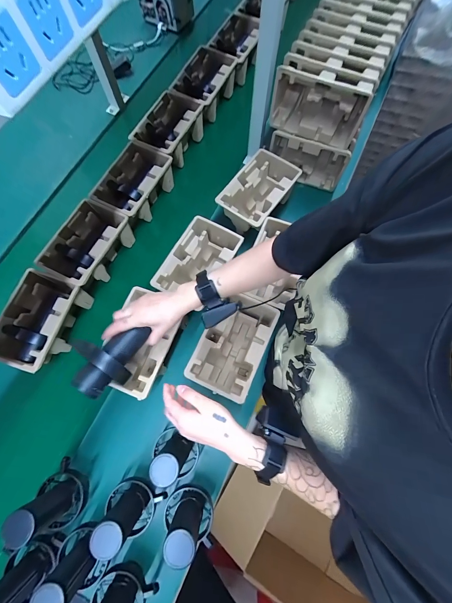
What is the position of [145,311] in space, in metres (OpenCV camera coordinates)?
(-0.142, 0.018, 0.441)

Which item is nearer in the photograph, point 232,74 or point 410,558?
point 410,558

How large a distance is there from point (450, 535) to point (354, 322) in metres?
0.153

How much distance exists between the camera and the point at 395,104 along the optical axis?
975 mm

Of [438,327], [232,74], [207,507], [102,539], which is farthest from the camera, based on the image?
[232,74]

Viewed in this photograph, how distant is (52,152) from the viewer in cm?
98.0

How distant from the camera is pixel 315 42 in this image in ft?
2.040

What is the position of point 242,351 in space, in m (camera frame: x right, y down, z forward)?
(0.040, 0.127, 0.635)

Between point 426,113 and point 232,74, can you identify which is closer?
point 232,74

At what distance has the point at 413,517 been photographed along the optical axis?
0.597 feet

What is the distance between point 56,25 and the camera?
18.6cm

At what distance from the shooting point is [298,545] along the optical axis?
45.43 inches

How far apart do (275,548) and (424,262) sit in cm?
144.3

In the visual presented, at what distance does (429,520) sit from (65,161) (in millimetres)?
1347

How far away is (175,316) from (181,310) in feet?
0.051

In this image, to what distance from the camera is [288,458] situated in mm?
366

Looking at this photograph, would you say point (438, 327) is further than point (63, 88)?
No

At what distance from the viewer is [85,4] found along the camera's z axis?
0.197m

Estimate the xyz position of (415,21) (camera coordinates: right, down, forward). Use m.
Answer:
(0.615, -0.904, 0.833)

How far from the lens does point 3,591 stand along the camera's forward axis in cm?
41.3

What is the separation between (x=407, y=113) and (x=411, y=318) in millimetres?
1213

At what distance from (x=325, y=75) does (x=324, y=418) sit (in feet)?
2.348

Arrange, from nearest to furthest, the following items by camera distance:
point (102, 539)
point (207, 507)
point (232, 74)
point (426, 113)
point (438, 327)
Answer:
1. point (438, 327)
2. point (102, 539)
3. point (207, 507)
4. point (232, 74)
5. point (426, 113)
